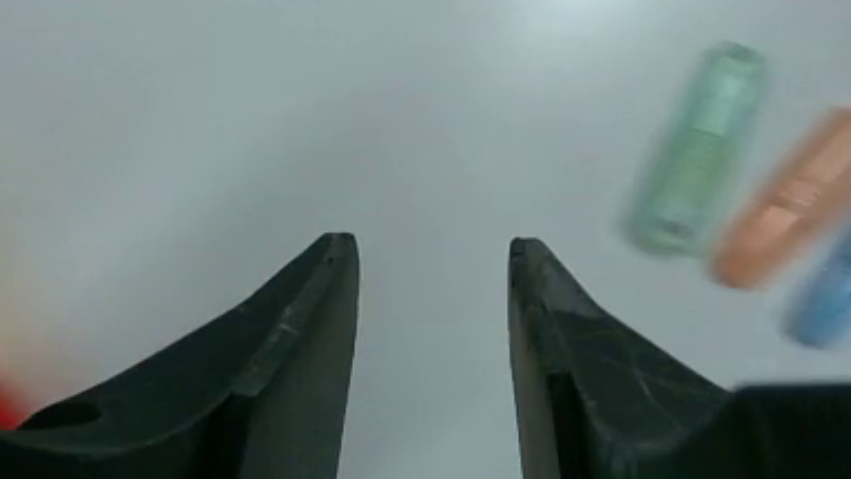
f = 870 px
Q1. Along whichever side is longest, how long is the green capsule at 674,213 in cm? Just the number.
A1. 9

Q2. how wide is the green capsule at 674,213, more than 7 cm? Write 1 for yes and 0 for no.
A2. 0

Q3. what is distance of the green capsule at 674,213 to the camera
[cm] Just the number.
A3. 35

